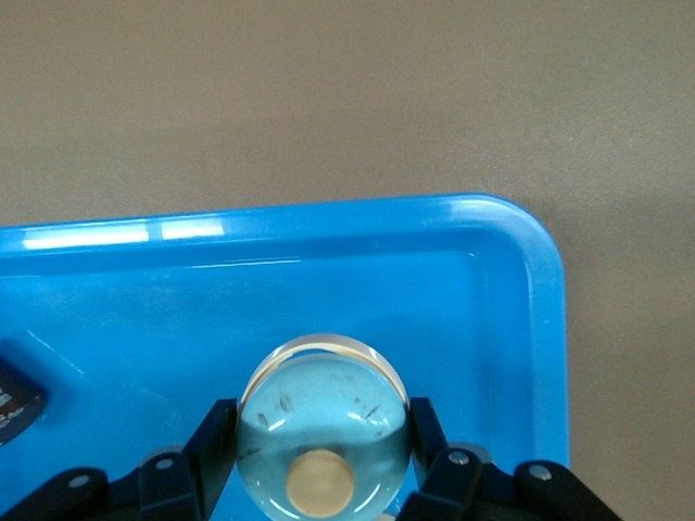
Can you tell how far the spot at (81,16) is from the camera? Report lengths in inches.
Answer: Looks like 8.1 in.
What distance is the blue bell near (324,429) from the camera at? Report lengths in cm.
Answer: The blue bell near (324,429) sits about 11.9 cm away.
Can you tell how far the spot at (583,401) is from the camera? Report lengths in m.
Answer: Close to 0.195 m.
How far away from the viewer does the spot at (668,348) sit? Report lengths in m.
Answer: About 0.191 m.
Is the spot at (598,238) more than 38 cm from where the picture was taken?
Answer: no
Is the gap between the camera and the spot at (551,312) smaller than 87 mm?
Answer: no
